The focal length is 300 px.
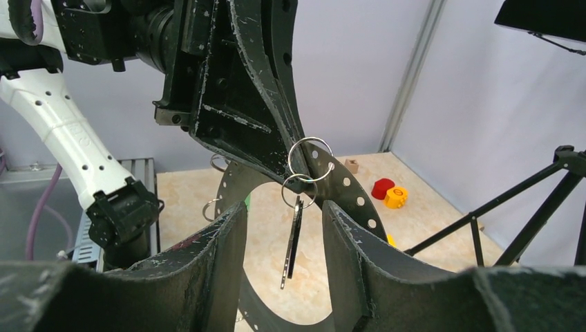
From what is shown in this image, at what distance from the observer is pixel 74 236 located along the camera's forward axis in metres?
0.522

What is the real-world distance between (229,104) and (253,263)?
1.366 feet

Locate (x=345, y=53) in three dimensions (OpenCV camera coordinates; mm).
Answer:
(138, -299, 780)

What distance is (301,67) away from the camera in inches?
29.75

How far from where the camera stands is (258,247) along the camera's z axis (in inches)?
22.37

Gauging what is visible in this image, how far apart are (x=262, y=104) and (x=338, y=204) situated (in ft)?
0.230

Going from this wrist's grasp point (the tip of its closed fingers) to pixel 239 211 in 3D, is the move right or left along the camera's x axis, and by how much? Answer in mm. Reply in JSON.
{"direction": "left", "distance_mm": 19}

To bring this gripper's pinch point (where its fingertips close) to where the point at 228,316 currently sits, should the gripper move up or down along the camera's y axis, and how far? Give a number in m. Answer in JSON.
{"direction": "down", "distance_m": 0.028}

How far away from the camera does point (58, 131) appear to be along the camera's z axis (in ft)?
1.273

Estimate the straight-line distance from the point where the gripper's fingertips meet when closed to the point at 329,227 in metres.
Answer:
0.033

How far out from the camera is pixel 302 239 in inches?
23.74

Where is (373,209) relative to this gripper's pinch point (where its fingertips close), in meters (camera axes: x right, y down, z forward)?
(0.041, -0.001, -0.012)

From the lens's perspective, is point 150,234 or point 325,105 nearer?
point 150,234

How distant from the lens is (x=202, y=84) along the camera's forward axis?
174 mm

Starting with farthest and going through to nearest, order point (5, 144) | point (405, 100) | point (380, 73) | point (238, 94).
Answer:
point (405, 100), point (380, 73), point (5, 144), point (238, 94)

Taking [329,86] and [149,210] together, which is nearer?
[149,210]

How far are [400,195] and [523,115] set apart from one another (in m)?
0.312

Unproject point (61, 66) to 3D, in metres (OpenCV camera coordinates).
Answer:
(-0.319, -0.140, 0.407)

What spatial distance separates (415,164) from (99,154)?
32.57 inches

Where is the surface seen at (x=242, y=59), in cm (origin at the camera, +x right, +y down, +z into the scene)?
(-2.7, -5.7, 15.7)

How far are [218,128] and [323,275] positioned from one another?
1.405ft

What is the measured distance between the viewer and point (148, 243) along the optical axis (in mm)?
526

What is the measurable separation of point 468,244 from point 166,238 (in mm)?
643

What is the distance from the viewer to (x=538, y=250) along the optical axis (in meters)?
0.626

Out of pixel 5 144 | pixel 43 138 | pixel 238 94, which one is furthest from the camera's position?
pixel 5 144

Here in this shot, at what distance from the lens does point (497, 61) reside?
0.678 metres

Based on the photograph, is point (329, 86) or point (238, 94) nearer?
point (238, 94)
